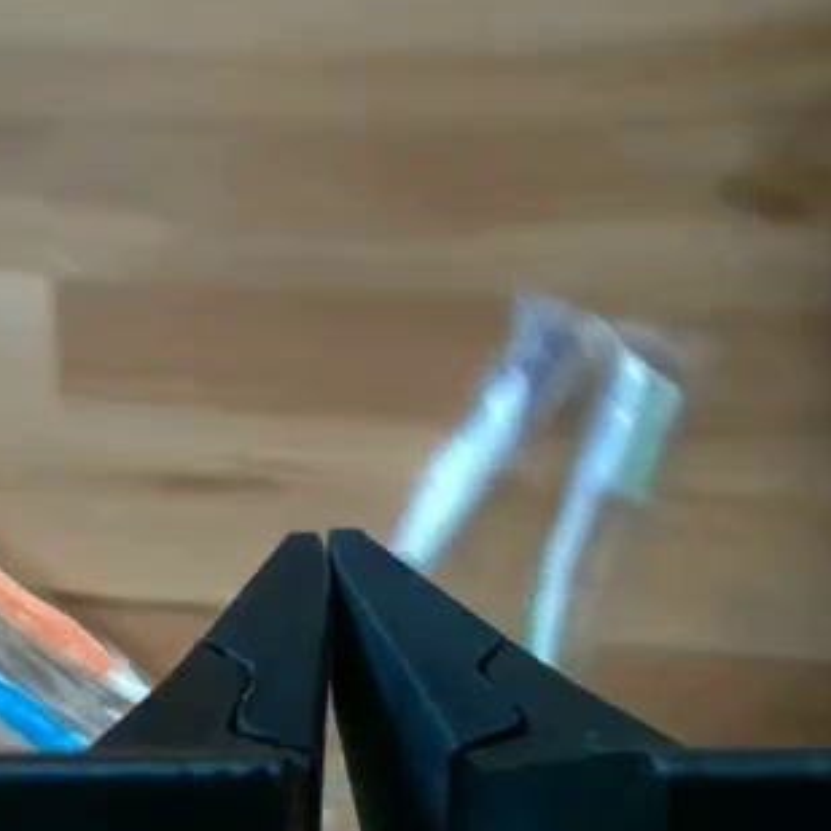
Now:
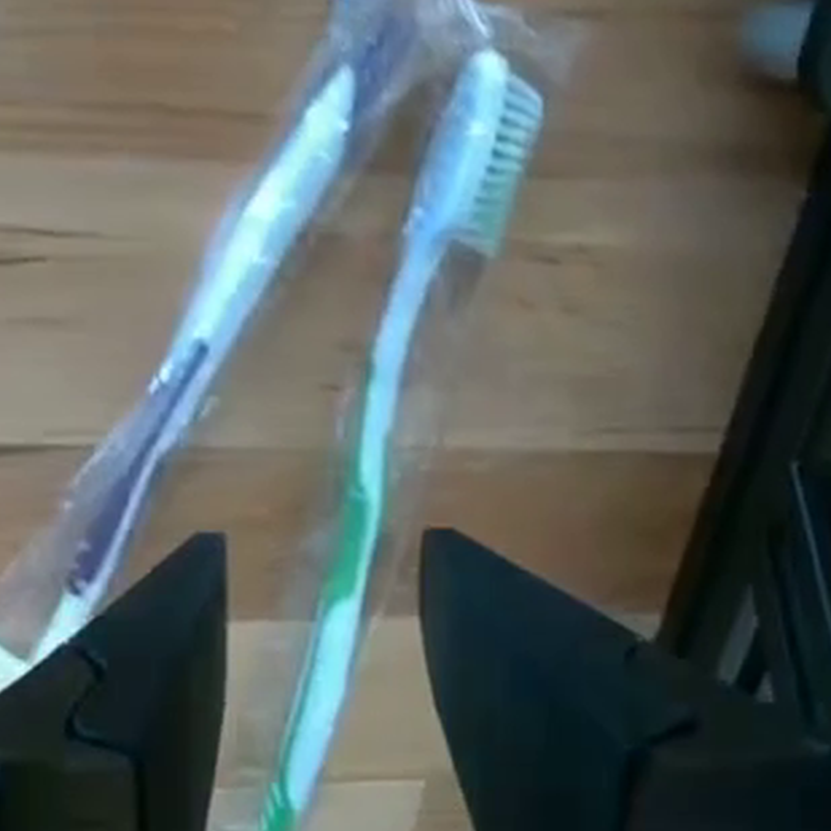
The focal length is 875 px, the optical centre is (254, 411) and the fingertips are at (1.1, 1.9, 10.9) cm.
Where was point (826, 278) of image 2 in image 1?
out of view
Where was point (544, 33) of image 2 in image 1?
[680, 345]
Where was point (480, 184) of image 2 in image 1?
[624, 451]
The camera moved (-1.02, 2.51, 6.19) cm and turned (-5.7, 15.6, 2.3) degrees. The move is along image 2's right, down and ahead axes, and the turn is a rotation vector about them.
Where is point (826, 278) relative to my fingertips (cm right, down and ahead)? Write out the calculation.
Same point in image 1: out of view, so can't triangulate
Estimated depth ≈ 16.0 cm
Right of the camera ≈ 10.6 cm
Down from the camera ≈ -2.5 cm
From the fingertips = (right, down, depth) − fingertips = (10.6, -2.5, 16.0) − (1.1, 1.9, 10.9) = (9.5, -4.4, 5.1) cm
Between the fingers? no
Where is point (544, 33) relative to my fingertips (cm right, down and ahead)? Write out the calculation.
Same point in image 1: (680, 345)
Lens distortion: small
Without the rotation = (680, 345) rotated by (5.7, -15.6, -2.3) degrees = (413, 254)
Parallax in y = 254 − 33 = 221 px
Pixels from centre = 254 − 411 = -157 px
Depth = (focal length × move down − pixels from centre × move ahead) / parallax = (875 × 2.51 − (-157) × 6.19) / 221 = (2196.25 − (-971.83)) / 221 = 3168.08 / 221 = 14.3 cm
Right of the camera = (x − centre x) × depth / focal length = (544 − 254) × 14.3 / 875 = 4.7 cm
Down from the camera = (y − centre y) × depth / focal length = (33 − 411) × 14.3 / 875 = -6.2 cm
From the fingertips = (right, down, depth) − fingertips = (4.7, -6.2, 14.3) − (1.1, 1.9, 10.9) = (3.6, -8.1, 3.4) cm
Between the fingers? no
